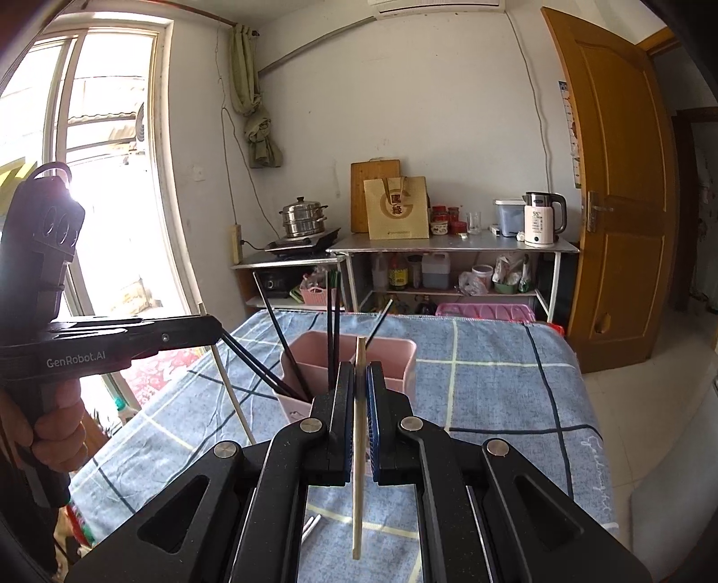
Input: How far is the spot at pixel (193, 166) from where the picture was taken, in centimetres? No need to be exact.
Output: Approx. 117 cm
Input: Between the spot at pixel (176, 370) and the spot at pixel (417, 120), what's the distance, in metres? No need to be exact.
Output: Approx. 2.29 m
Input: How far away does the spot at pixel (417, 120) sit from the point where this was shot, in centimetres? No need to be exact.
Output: Approx. 131 cm
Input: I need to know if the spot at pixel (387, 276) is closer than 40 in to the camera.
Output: No
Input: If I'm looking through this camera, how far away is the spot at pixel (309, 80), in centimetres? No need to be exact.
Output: Approx. 136 cm
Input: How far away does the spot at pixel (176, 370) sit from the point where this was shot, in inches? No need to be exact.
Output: Approx. 65 in
